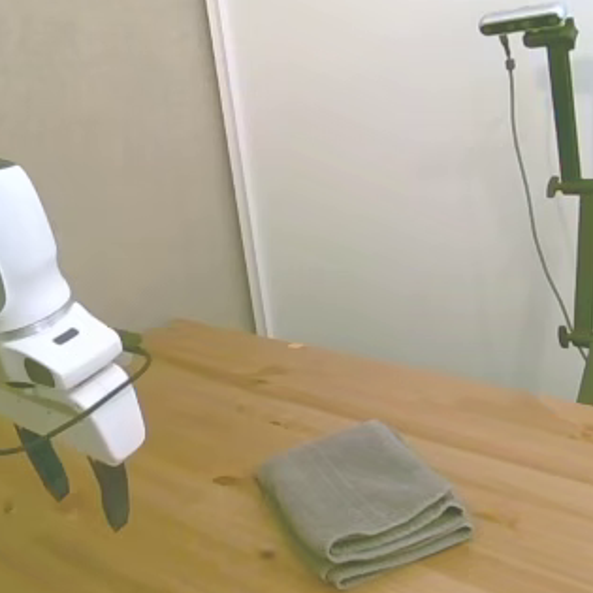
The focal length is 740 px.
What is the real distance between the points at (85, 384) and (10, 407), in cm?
14.1
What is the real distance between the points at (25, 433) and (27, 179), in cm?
26.5
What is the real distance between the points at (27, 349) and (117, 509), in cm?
18.4
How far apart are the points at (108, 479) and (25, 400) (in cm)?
10.3
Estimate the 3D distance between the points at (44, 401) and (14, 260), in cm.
14.3
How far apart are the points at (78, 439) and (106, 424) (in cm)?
5.5
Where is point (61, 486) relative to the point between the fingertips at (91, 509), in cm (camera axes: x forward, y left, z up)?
1.8, 3.5, 1.6
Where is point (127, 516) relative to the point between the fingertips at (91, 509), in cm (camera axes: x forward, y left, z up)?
-2.8, -4.0, 0.3
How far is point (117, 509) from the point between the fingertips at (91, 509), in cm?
5.6
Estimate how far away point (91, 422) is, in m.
0.59
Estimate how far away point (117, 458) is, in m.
0.61
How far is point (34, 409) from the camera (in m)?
0.66
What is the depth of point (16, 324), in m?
0.59
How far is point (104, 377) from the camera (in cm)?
60.3
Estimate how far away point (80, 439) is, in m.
0.63
